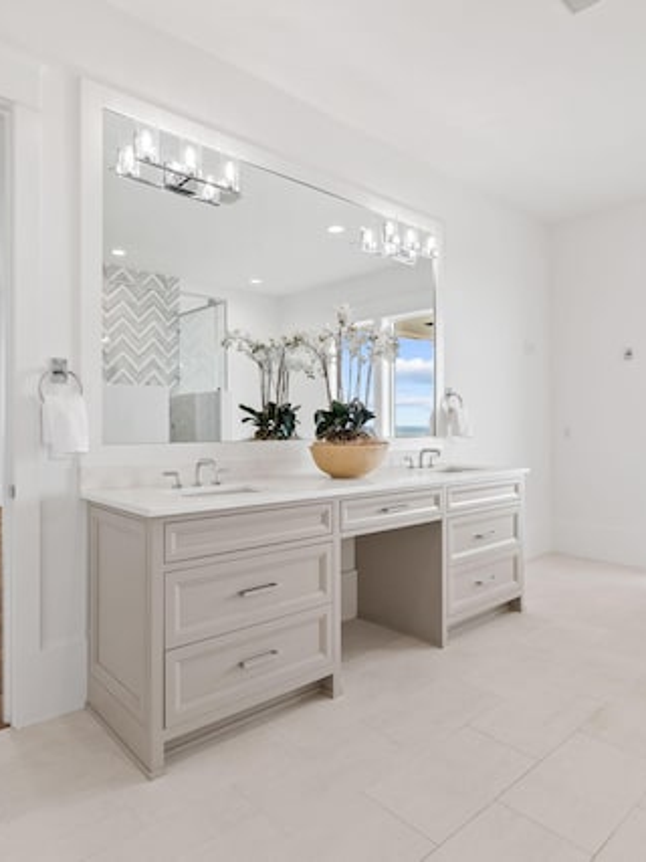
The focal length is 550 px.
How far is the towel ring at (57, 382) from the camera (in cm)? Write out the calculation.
Endpoints: (37, 388), (83, 388)
Physical span: about 17.2 cm
Span in the image = 83 - 37 = 46 px
Distance = focal length * physical span / span in the image = 550 * 17.2 / 46 = 205.7 cm
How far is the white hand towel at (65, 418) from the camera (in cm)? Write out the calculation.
Endpoints: (62, 388), (62, 456)
Physical span: about 24.3 cm
Span in the image = 456 - 388 = 68 px
Distance = focal length * physical span / span in the image = 550 * 24.3 / 68 = 196.5 cm
